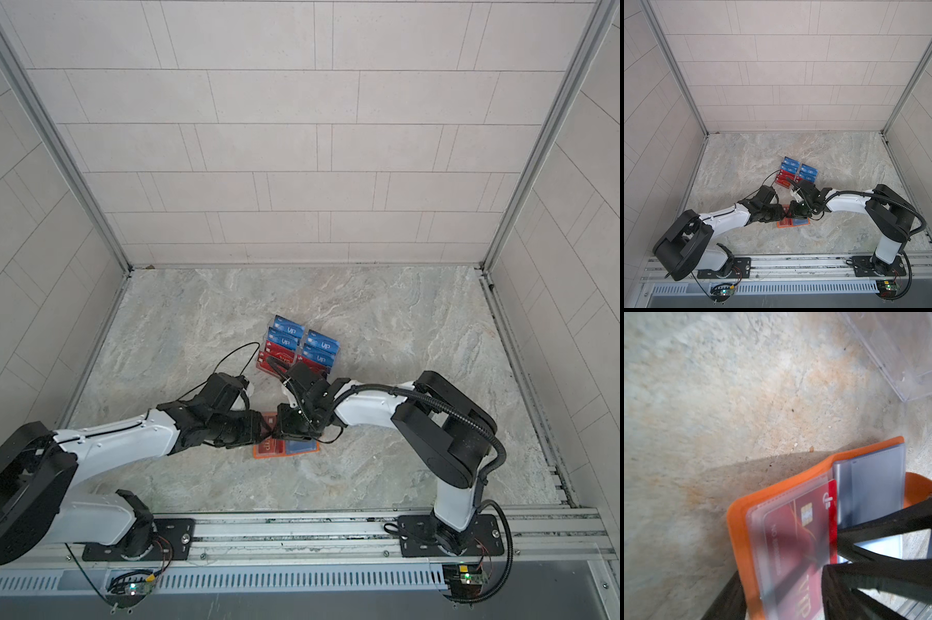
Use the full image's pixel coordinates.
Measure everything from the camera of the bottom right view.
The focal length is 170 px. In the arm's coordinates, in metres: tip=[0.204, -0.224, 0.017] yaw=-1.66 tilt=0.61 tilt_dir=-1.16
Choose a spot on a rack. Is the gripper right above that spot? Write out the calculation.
Rack: at (907, 360)
Going straight down, the gripper lands at: (783, 575)
Offset right in the image ≈ 0.123 m
Offset up in the image ≈ 0.128 m
Image right, in the arm's axes = (cos(yaw), sin(yaw)) = (cos(-1.66), sin(-1.66)) = (-0.089, -0.996)
Image up, in the arm's axes = (-sin(yaw), cos(yaw)) = (0.996, -0.089)
Move = offset right × image right + offset up × image up = 0.123 × (-0.089, -0.996) + 0.128 × (0.996, -0.089) = (0.117, -0.134) m
New position = tip + move = (0.204, -0.224) + (0.117, -0.134) = (0.321, -0.358) m
Distance to move = √(0.117² + (-0.134)²) = 0.178 m
Lined up (within 0.02 m)? 0.178 ≥ 0.02, so no
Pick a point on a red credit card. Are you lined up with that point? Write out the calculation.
Red credit card: at (832, 499)
Going straight down, the gripper lands at: (783, 575)
Offset right in the image ≈ 0.037 m
Offset up in the image ≈ 0.034 m
Image right, in the arm's axes = (cos(yaw), sin(yaw)) = (cos(-1.66), sin(-1.66)) = (-0.089, -0.996)
Image up, in the arm's axes = (-sin(yaw), cos(yaw)) = (0.996, -0.089)
Move = offset right × image right + offset up × image up = 0.037 × (-0.089, -0.996) + 0.034 × (0.996, -0.089) = (0.031, -0.040) m
New position = tip + move = (0.204, -0.224) + (0.031, -0.040) = (0.235, -0.264) m
Distance to move = √(0.031² + (-0.040)²) = 0.051 m
Lined up (within 0.02 m)? 0.051 ≥ 0.02, so no
